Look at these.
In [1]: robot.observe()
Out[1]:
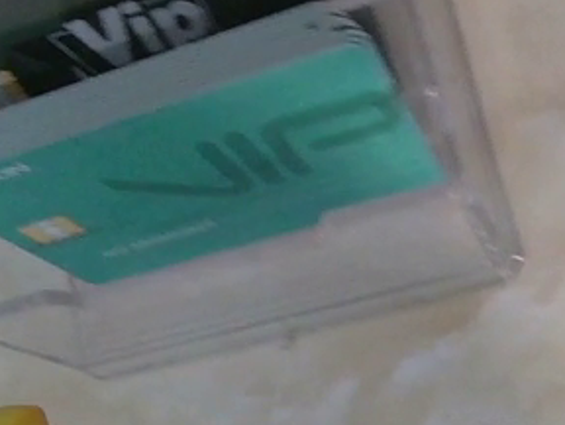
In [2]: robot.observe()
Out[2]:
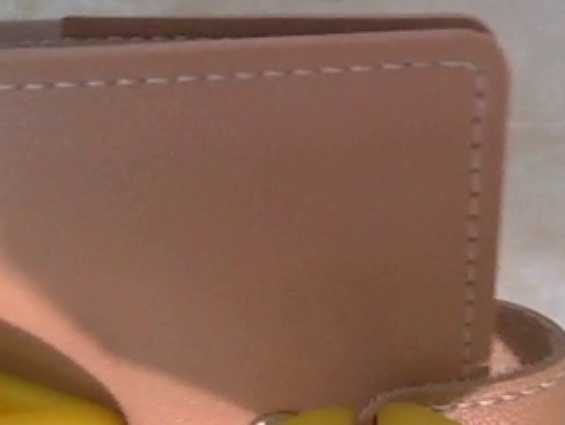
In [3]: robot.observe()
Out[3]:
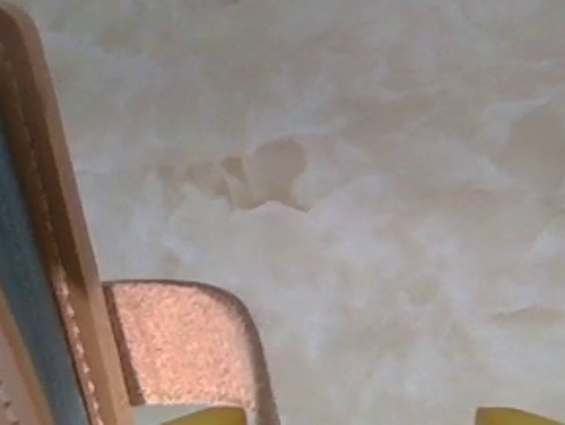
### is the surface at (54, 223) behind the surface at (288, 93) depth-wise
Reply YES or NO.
NO

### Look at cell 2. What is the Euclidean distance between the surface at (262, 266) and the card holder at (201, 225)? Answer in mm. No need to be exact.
I get 9 millimeters.

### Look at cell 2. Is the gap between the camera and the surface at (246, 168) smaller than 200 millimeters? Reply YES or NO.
YES

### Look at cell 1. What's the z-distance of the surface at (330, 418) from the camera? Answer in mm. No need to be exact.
About 174 millimeters.

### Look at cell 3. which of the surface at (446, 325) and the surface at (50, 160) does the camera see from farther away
The surface at (446, 325).

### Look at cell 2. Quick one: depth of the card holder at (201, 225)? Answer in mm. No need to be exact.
Around 89 millimeters.

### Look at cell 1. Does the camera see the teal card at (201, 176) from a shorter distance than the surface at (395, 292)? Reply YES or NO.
YES

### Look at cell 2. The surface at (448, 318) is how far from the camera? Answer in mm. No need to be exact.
The camera is 93 millimeters from the surface at (448, 318).

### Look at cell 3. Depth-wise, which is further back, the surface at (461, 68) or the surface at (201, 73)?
The surface at (201, 73) is more distant.

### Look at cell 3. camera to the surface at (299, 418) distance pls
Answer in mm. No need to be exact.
The camera is 276 millimeters from the surface at (299, 418).

